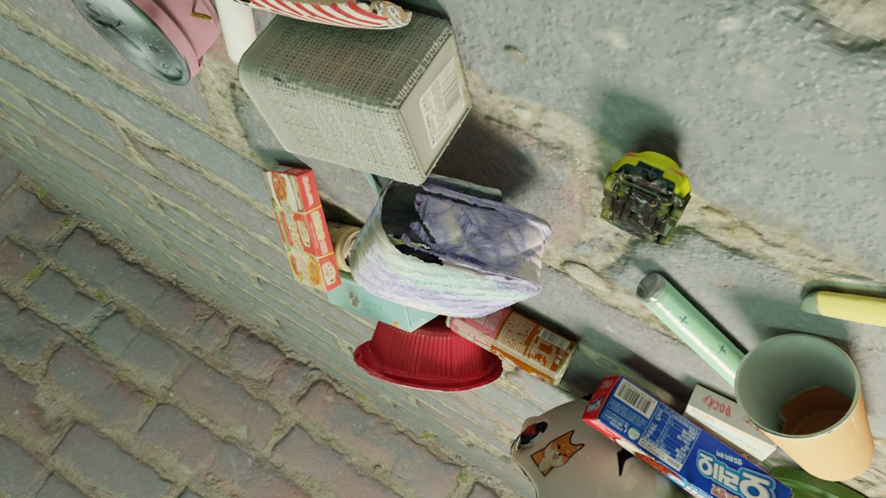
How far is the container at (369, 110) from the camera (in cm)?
41.6
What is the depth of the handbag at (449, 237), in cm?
52.4
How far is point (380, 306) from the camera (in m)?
0.79
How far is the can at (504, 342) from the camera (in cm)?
73.5
